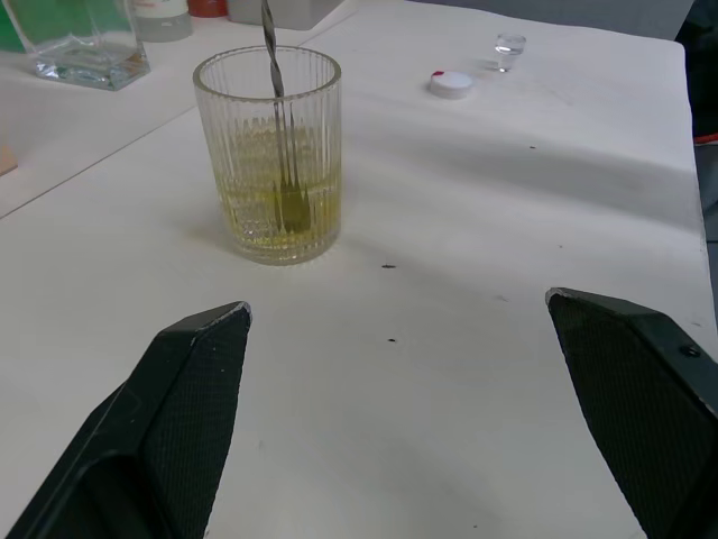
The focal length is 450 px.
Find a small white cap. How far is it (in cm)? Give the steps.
Pixel: (451, 82)
Endpoints: (429, 84), (471, 84)
Size in pixels = 471 - 429 = 42 px
Physical size ≈ 3.8 cm
Distance from the camera = focal length * physical size / size in pixels = 450 * 3.8 / 42 = 40.7 cm
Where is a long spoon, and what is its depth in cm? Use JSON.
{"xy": [278, 108], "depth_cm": 19.5}
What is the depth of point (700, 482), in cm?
6.0
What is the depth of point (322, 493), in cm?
15.6
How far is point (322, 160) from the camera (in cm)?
22.3
